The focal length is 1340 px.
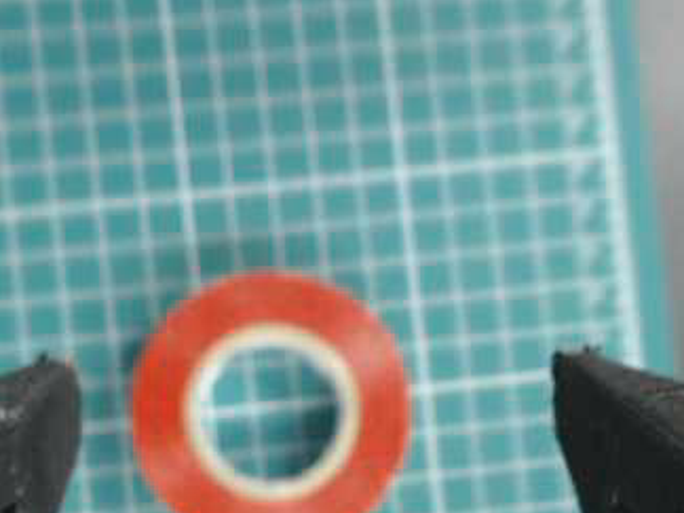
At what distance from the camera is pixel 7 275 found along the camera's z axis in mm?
314

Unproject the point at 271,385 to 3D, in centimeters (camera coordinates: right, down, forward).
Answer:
(-1.7, 3.0, 31.4)

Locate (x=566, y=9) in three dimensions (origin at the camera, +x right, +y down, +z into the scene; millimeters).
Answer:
(54, -59, 326)

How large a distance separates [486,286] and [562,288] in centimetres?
1.8

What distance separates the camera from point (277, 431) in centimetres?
31.2

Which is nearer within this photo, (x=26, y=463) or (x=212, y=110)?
(x=26, y=463)

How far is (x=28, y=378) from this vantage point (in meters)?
0.146

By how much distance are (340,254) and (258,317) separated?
32 millimetres

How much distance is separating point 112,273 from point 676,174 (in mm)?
137

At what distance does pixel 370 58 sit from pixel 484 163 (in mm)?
37

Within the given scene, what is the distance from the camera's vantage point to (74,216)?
31.6cm

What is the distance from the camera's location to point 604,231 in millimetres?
322

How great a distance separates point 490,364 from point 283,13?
97 millimetres

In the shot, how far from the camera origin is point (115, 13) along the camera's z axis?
0.320m

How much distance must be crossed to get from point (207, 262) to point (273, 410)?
3.8 centimetres

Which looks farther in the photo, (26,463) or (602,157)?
(602,157)

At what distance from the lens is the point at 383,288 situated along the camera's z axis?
12.52 inches

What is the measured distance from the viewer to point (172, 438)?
29.3 centimetres

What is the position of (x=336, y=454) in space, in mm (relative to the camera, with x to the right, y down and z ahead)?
(-1, 44, 294)

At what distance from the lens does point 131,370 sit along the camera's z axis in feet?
1.029

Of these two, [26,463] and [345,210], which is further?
[345,210]
